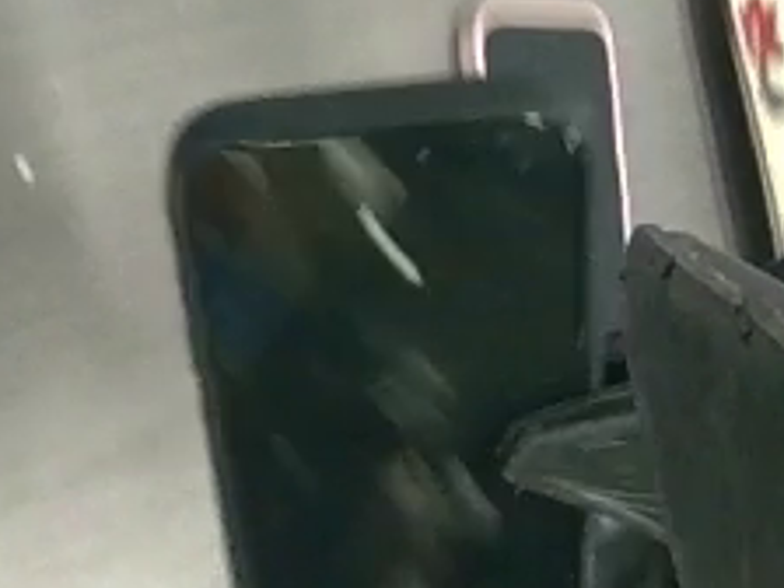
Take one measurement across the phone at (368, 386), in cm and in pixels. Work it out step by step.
Real size ~ 7.3 cm
Edges: (204, 403), (594, 364)
Size in the image = sqrt((594 - 204)**2 + (403 - 364)**2) = 392 px
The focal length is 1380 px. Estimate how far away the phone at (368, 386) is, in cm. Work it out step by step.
Depth = focal length * real size / size in the image = 1380 * 7.3 / 392 = 25.7 cm
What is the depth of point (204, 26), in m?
0.476
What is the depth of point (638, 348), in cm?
14.6
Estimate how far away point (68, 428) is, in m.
0.430
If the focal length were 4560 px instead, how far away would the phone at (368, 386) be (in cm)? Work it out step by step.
Depth = focal length * real size / size in the image = 4560 * 7.3 / 392 = 84.9 cm
